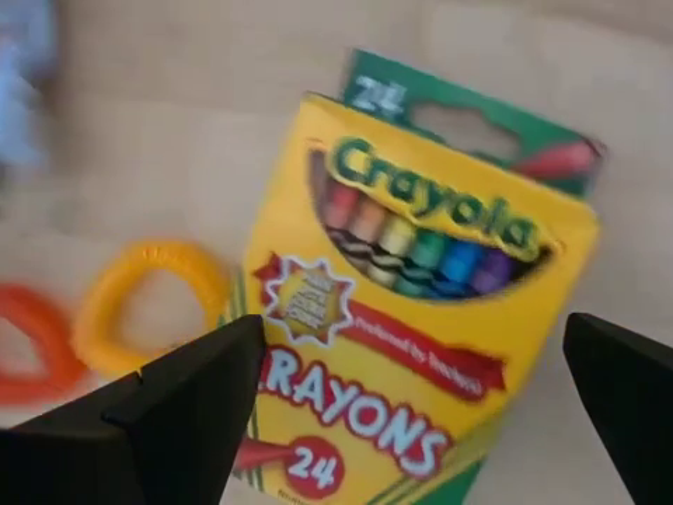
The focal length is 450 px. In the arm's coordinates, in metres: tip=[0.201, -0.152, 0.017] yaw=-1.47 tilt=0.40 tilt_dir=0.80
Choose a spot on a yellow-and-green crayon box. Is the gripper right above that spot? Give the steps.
Yellow-and-green crayon box: pixel (412, 282)
Where the gripper would land: (412, 330)
Error right in the picture ≈ 0.001 m
Error up in the picture ≈ 0.013 m
Picture right, in the arm's axes = (cos(yaw), sin(yaw)) = (cos(-1.47), sin(-1.47)) = (0.101, -0.995)
Picture up, in the arm's axes = (-sin(yaw), cos(yaw)) = (0.995, 0.101)
Move = error right · picture right + error up · picture up = 0.001 · (0.101, -0.995) + 0.013 · (0.995, 0.101) = (0.013, 0.000) m
Target = tip + move = (0.201, -0.152) + (0.013, 0.000) = (0.214, -0.152) m
Distance to move = √(0.013² + 0.000²) = 0.013 m
Lined up (within 0.02 m)? 0.013 < 0.02, so yes
